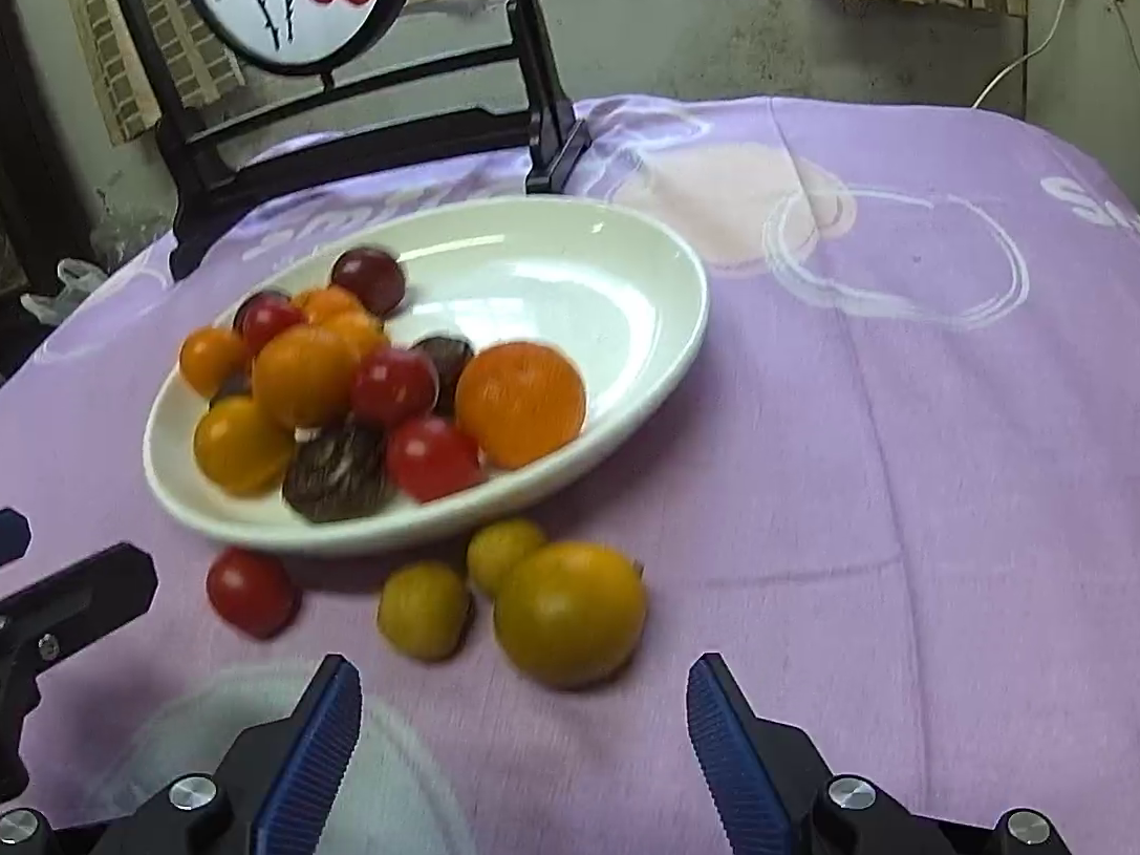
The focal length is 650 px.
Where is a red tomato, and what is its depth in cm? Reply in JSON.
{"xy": [251, 593], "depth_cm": 19.5}
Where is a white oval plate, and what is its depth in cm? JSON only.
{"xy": [607, 281], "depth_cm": 29.4}
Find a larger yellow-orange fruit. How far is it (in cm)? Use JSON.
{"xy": [571, 614], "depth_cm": 15.6}
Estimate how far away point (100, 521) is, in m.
0.275
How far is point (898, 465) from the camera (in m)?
0.195
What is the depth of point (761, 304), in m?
0.271
